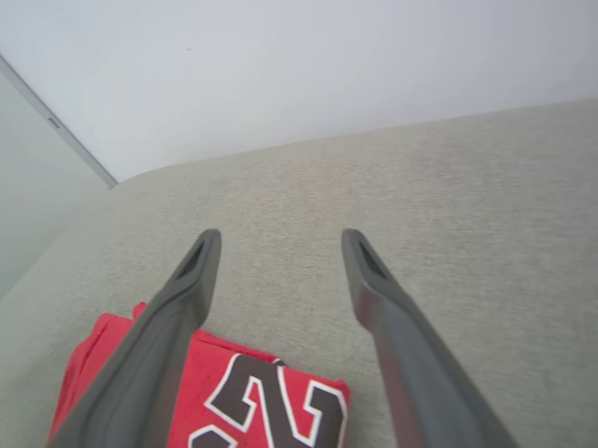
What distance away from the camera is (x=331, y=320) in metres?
0.221

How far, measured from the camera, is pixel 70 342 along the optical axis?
30.9cm

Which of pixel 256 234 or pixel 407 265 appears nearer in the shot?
pixel 407 265

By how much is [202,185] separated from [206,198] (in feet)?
0.180

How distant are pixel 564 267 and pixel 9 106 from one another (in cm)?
120.8

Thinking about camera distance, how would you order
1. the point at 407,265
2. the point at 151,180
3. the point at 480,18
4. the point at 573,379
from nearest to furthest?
the point at 573,379 → the point at 407,265 → the point at 480,18 → the point at 151,180

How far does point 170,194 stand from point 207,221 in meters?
0.157

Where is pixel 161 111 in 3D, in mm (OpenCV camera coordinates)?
(-340, -280, 727)

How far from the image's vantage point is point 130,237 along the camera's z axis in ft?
1.384

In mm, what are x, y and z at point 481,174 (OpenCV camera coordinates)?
(159, -43, 272)

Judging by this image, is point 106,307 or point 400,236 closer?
point 400,236

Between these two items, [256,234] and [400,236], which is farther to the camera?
[256,234]

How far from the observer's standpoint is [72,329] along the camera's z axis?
1.051 feet

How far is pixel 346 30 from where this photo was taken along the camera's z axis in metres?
0.475

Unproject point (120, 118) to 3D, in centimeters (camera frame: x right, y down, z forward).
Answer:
(-48.9, -29.1, 79.5)

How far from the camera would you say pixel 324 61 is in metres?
0.520

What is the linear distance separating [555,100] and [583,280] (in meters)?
0.404

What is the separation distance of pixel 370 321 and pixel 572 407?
0.469 feet

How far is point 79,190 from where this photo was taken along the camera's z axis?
96.1 cm

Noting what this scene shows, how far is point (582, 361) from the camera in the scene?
0.158 metres

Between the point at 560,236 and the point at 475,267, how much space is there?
2.27 inches

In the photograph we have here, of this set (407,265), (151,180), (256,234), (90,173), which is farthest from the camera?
(90,173)

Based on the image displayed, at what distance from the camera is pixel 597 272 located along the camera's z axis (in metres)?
0.183
